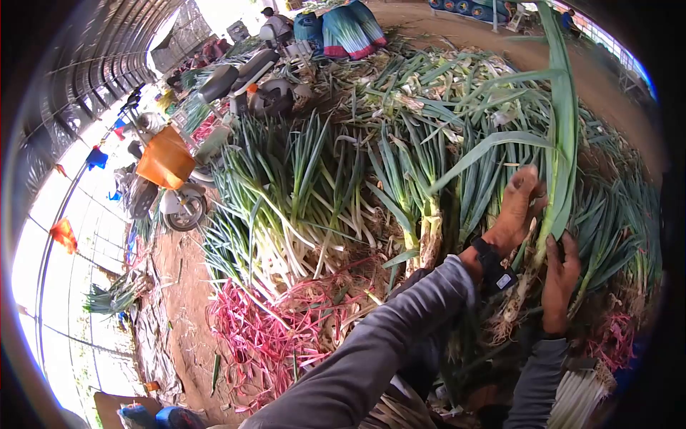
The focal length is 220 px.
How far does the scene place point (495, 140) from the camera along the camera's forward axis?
285 millimetres

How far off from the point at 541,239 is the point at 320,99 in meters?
1.646

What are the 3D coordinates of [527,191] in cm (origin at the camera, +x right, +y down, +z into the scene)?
(31.7, -5.1, 27.3)

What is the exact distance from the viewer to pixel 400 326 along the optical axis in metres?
0.289

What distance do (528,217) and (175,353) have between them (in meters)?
1.917

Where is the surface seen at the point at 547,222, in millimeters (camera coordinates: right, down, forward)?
(357, 2, 254)

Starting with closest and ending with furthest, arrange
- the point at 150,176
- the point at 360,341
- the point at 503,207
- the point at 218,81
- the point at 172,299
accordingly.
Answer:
the point at 360,341, the point at 503,207, the point at 150,176, the point at 218,81, the point at 172,299

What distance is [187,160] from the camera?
0.887 m

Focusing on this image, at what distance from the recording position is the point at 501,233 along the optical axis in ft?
0.954

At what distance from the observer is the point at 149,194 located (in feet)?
2.907

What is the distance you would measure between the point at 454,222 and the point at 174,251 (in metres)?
1.902

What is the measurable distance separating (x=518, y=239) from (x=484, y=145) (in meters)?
0.172

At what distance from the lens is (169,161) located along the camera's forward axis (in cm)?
79.5

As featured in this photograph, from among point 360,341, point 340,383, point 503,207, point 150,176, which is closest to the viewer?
point 340,383

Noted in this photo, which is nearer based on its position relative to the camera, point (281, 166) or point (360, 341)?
point (360, 341)

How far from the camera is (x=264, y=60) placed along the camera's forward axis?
103.3 centimetres

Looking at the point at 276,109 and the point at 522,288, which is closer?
the point at 522,288

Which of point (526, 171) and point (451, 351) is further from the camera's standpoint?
point (451, 351)

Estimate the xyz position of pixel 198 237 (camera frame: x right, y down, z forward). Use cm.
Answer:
(-103.0, 11.7, 133.9)

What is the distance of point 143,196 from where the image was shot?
0.844 m

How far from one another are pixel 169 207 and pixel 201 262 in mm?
427

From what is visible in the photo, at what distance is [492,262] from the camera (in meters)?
0.290

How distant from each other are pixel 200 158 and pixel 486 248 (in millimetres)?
1476
